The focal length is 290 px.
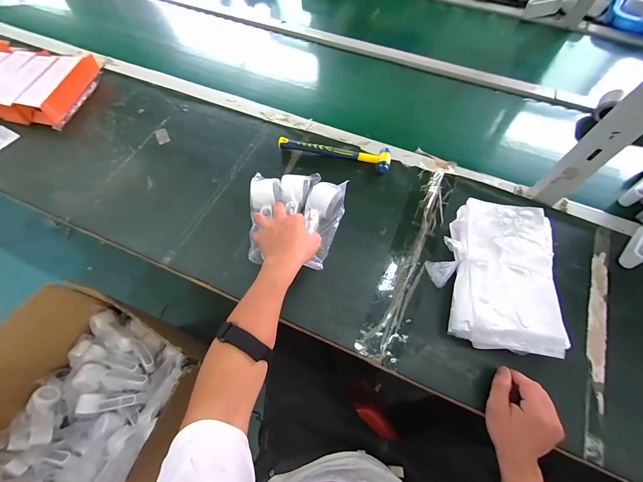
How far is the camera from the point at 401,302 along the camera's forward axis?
49.5 cm

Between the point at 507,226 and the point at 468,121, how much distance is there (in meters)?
0.46

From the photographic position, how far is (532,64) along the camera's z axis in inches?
38.34

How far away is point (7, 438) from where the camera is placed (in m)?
0.65

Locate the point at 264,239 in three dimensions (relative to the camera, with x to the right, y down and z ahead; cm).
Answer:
(-9.4, -0.3, 48.1)

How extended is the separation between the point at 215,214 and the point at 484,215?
0.50 metres

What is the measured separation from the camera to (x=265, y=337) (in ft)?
1.26

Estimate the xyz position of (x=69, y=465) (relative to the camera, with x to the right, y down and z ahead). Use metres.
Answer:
(-0.568, 0.510, 0.660)

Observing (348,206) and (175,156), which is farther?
(175,156)

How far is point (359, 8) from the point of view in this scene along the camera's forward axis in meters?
1.44

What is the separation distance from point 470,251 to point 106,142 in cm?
79.7

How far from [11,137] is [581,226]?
123.6 centimetres

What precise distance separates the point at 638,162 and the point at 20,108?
1.57 meters

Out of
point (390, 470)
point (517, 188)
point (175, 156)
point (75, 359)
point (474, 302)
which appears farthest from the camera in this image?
point (75, 359)

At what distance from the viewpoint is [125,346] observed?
29.69 inches

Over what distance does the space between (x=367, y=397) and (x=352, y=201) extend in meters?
0.63

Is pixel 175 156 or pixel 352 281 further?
pixel 175 156

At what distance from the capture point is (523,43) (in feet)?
3.15

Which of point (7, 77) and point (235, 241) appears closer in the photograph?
point (235, 241)

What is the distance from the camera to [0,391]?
0.69 m

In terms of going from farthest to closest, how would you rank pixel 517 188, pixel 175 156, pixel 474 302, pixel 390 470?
pixel 175 156 > pixel 517 188 > pixel 390 470 > pixel 474 302

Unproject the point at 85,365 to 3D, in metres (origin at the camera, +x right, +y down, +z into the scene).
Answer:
(-0.592, 0.314, 0.733)

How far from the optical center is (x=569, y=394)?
0.43 meters
